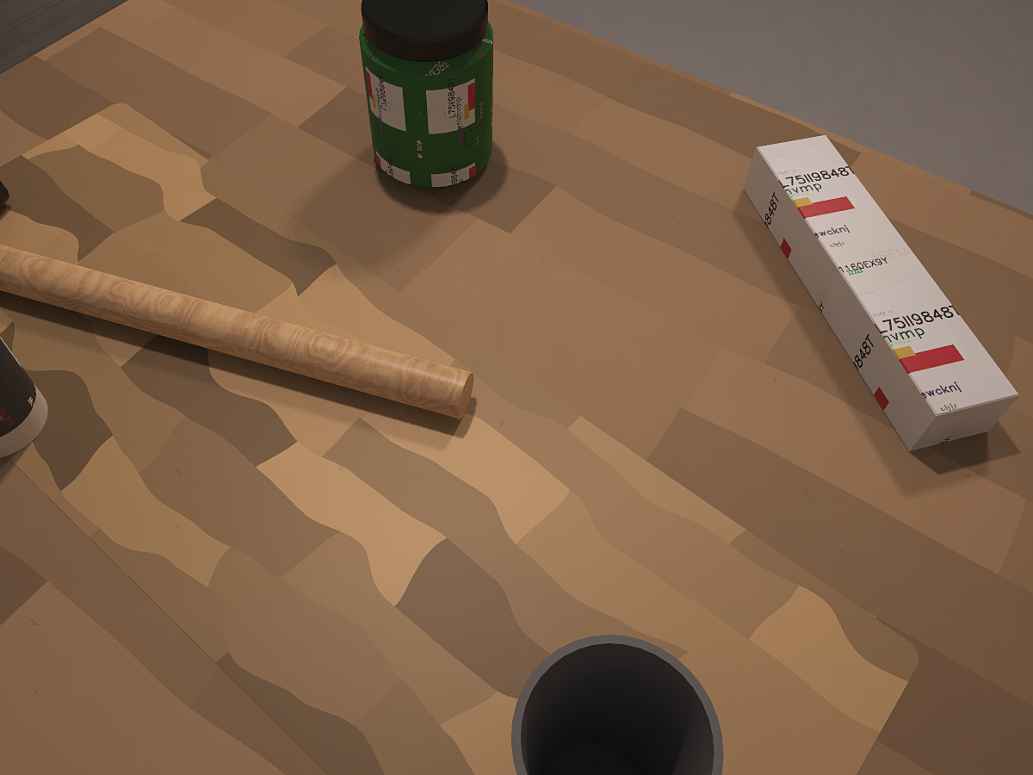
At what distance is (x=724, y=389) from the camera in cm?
47.7

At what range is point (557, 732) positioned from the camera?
344 mm

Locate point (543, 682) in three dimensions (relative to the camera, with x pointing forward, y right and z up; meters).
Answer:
(0.295, 0.009, -0.099)

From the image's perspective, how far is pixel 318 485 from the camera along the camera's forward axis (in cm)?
43.5

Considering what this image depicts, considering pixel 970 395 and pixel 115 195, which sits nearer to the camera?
pixel 970 395

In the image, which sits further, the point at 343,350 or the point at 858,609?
the point at 343,350

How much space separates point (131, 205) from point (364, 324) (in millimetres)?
178

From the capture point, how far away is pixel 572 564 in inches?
16.33

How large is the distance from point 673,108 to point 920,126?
153.5cm

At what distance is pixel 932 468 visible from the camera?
0.452 m

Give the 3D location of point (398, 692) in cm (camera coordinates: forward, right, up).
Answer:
(37.8, -5.1, -13.1)

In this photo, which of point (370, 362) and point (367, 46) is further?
point (367, 46)

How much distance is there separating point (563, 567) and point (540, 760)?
0.308 feet

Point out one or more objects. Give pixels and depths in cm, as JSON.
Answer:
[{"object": "box", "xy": [876, 295], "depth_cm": 47.3}]

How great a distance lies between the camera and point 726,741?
0.371m

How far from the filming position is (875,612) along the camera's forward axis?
0.406m

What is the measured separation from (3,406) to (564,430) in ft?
0.893

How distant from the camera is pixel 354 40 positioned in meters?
0.650
